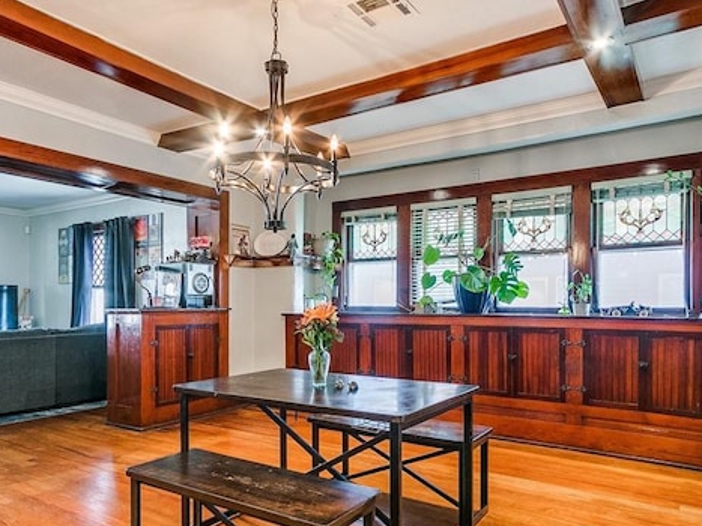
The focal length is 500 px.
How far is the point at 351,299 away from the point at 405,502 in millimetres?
3421

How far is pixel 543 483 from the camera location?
3.09m

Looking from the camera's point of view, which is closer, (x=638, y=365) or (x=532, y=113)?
(x=638, y=365)

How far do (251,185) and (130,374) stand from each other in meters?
2.83

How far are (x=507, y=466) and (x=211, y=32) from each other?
11.4ft

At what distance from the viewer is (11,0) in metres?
3.02

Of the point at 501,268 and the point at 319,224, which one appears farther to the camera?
the point at 319,224

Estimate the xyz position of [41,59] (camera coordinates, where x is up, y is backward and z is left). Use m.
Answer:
(1.37, -3.72, 2.07)

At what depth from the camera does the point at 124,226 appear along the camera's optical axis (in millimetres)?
8109

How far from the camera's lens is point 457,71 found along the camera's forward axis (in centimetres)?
347

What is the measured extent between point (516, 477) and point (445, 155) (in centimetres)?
315

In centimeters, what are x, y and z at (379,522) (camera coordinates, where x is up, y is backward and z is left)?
(-139, -263, -16)

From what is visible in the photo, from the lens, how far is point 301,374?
9.94 ft

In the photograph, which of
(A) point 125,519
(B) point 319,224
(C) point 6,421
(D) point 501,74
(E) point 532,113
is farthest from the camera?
(B) point 319,224

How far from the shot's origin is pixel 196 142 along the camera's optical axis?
5072 mm

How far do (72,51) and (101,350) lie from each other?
12.2 ft

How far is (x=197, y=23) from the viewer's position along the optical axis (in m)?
3.19

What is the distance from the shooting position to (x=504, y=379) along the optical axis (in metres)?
4.18

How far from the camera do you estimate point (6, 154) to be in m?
4.17

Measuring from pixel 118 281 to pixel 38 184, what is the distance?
1.70 meters

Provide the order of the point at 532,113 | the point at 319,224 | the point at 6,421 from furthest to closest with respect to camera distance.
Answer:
the point at 319,224 → the point at 6,421 → the point at 532,113

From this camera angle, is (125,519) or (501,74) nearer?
(125,519)

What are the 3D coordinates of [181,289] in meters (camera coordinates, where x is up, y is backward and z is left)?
(-0.31, -6.02, 1.93)
